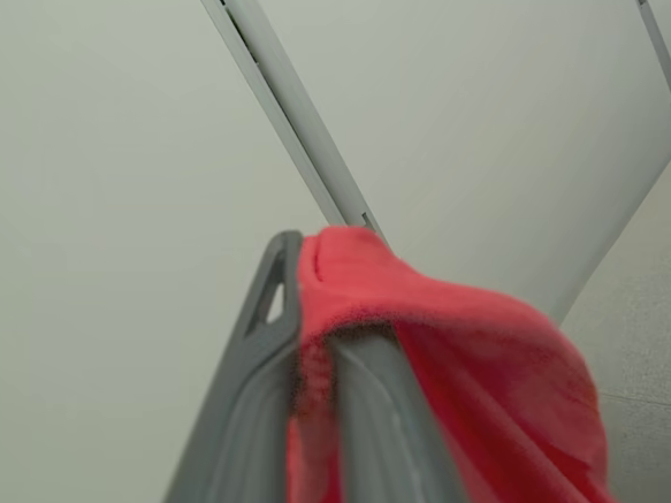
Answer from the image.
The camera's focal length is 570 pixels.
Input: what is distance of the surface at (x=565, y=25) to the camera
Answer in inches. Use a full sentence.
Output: The distance between the lens and the surface at (x=565, y=25) is 44.8 inches.
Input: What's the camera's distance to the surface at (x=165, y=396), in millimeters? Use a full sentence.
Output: The surface at (x=165, y=396) appears at a camera distance of 604 millimeters.
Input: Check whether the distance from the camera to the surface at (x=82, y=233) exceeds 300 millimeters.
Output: yes
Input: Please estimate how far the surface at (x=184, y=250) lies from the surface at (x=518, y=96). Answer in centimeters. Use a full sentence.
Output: As the crow flies, the surface at (x=184, y=250) to the surface at (x=518, y=96) is 70.9 centimeters.
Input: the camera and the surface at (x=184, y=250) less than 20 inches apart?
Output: no
